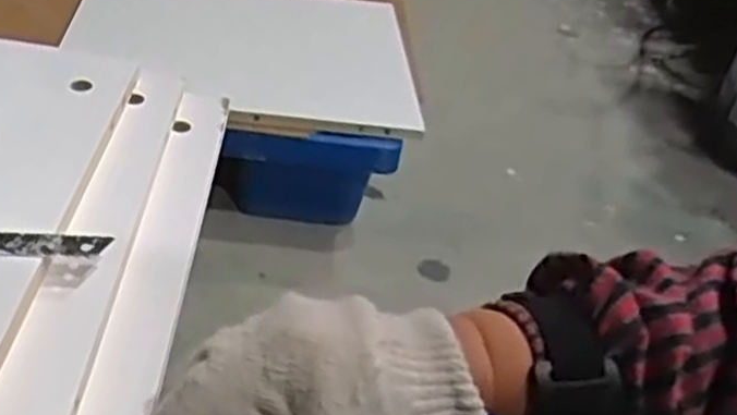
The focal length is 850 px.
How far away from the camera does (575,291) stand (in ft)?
1.273

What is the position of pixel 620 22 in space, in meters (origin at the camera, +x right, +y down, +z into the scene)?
(0.551, -0.418, 2.003)

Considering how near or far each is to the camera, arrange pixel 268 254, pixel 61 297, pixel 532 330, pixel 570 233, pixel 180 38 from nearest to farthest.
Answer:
pixel 532 330
pixel 61 297
pixel 268 254
pixel 570 233
pixel 180 38

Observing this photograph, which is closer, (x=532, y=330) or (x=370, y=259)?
(x=532, y=330)

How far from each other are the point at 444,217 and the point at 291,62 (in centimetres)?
47.4

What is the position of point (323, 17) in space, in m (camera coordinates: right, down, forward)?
(-0.077, -0.322, 1.431)

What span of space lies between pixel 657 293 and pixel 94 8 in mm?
1218

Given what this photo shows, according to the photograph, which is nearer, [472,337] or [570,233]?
[472,337]

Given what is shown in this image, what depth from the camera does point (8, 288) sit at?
385 millimetres

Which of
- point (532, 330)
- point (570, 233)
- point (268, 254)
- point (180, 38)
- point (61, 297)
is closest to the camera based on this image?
point (532, 330)

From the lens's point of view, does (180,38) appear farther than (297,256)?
Yes

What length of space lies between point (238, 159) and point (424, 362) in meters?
0.748

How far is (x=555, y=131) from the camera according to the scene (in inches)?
61.32

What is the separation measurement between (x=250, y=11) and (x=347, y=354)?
1.163 m

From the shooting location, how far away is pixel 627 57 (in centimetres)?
186.0

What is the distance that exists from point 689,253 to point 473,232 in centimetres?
30.4

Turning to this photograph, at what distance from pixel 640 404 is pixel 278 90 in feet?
4.297

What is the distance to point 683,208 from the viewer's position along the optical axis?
1.364 m

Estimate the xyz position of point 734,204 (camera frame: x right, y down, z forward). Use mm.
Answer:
(536, -9, 1396)

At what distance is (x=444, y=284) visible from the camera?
3.677ft

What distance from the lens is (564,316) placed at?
382 millimetres

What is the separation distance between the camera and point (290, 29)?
1.461 meters

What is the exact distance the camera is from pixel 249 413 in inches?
13.04
